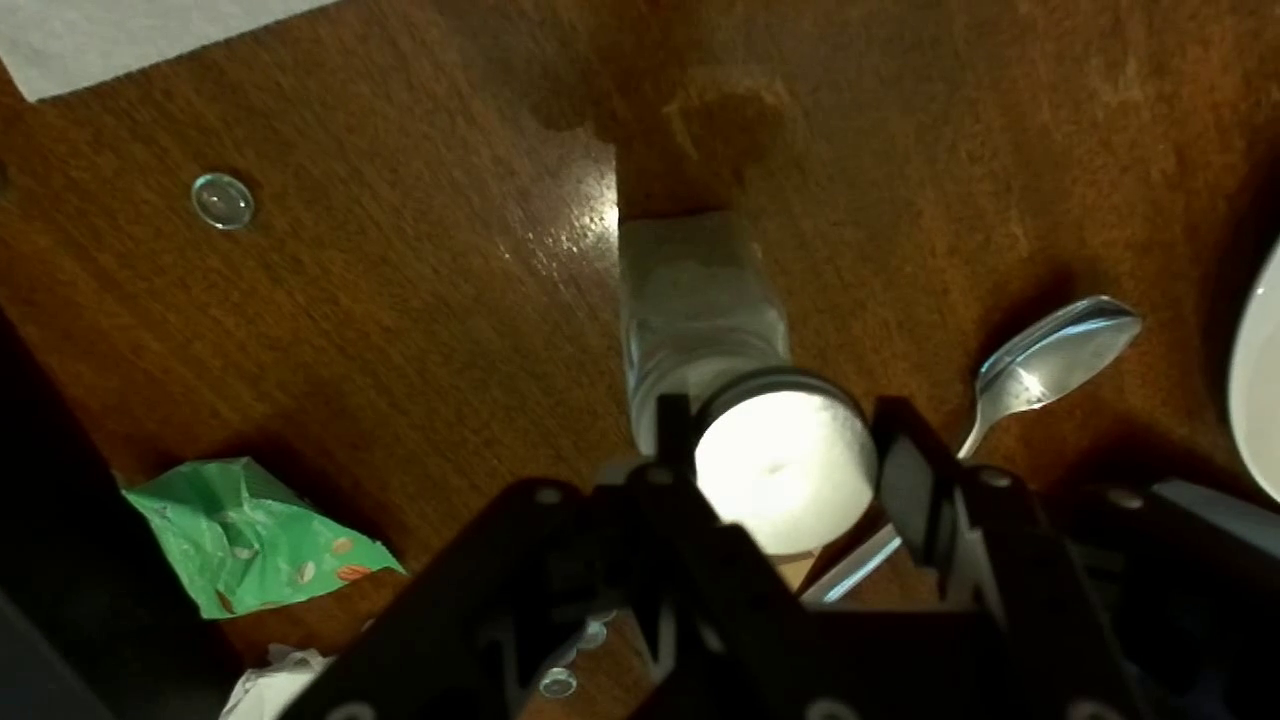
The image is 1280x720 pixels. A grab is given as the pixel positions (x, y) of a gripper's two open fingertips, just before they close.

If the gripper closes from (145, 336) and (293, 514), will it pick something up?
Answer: No

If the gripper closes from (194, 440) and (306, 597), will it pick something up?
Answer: Yes

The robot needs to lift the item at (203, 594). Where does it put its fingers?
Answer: [[217, 441], [340, 592]]

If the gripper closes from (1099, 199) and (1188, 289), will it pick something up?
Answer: No

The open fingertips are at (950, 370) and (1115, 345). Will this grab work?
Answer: Yes

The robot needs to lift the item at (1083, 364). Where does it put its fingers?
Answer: [[983, 281], [1105, 386]]

